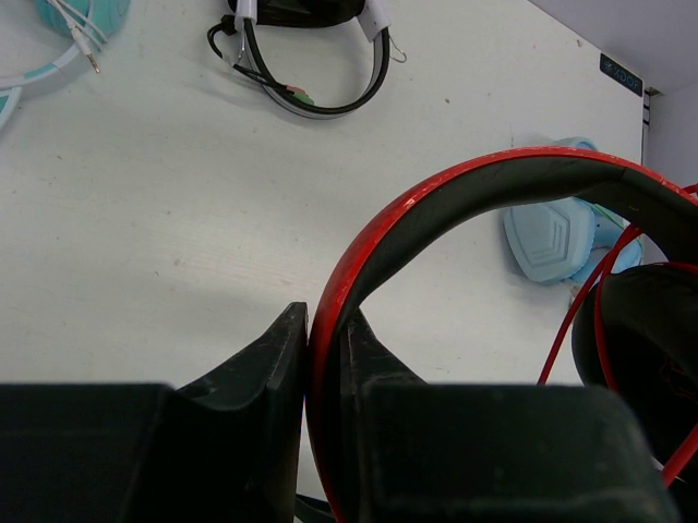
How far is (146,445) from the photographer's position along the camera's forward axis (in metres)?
0.035

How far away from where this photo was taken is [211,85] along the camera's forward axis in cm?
40.9

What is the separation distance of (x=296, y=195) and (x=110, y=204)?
16.8 centimetres

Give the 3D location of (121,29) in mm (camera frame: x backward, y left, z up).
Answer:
(-380, 197, 212)

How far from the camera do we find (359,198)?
1.519 feet

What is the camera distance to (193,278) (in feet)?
1.259

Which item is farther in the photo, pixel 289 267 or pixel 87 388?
pixel 289 267

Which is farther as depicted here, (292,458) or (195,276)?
(195,276)

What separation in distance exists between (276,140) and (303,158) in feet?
0.108

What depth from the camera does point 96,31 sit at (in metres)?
0.331

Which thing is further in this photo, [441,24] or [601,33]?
[601,33]

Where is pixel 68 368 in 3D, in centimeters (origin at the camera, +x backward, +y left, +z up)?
(-33.7, 21.7, -8.2)

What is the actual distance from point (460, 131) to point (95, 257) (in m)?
0.429

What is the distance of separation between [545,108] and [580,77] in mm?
106

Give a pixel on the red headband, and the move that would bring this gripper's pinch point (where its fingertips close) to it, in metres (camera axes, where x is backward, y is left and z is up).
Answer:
[458, 180], offset (0.024, -0.040, 0.042)

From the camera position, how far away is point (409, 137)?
499 mm

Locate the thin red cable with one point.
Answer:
(575,305)

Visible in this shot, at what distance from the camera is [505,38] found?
0.587m

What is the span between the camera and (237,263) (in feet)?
1.316
